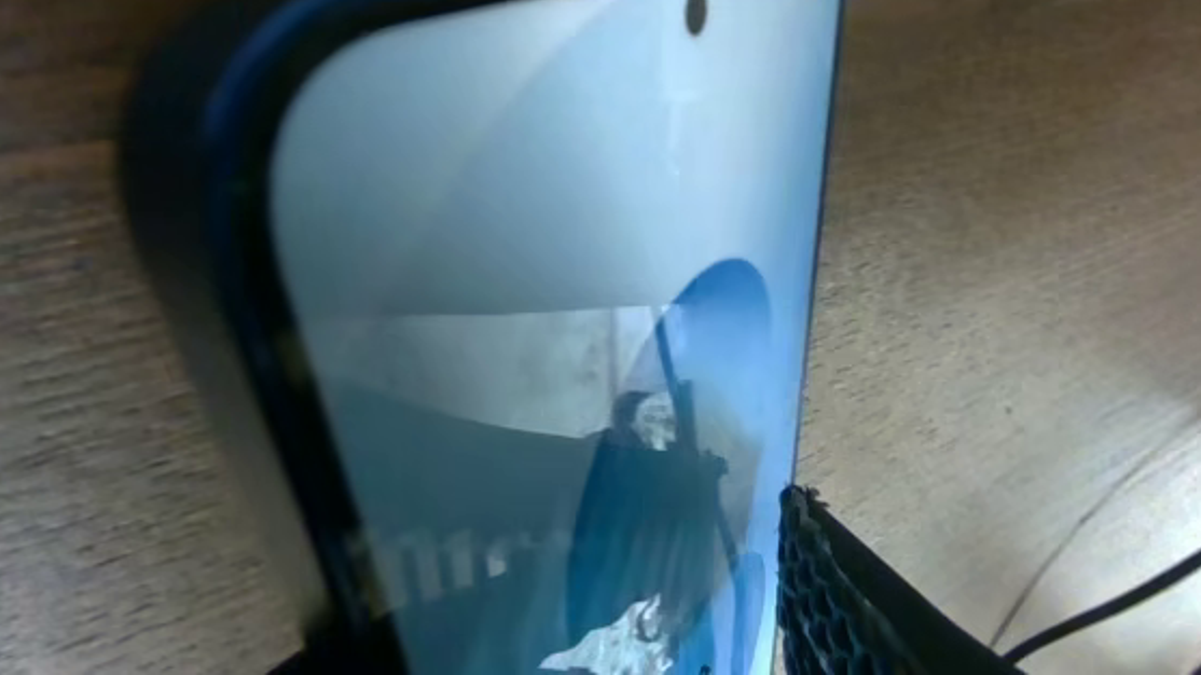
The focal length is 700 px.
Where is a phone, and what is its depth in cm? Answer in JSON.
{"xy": [475, 160], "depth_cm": 6.3}
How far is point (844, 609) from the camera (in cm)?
6.7
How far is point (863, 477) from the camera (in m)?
0.141
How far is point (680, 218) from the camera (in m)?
0.079
